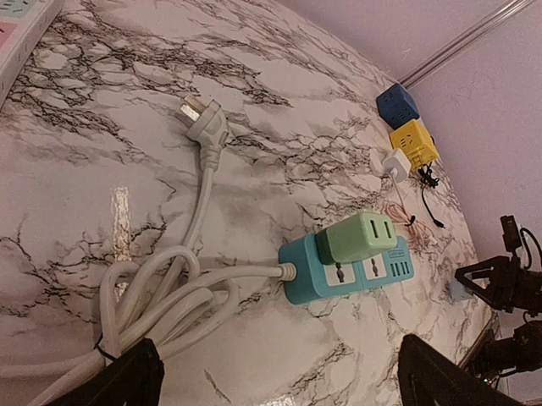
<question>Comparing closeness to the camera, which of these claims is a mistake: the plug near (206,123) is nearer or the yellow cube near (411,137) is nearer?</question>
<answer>the yellow cube is nearer</answer>
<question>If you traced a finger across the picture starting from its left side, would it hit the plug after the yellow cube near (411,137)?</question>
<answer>no</answer>
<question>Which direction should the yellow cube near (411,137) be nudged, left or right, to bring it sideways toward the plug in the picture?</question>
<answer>left</answer>
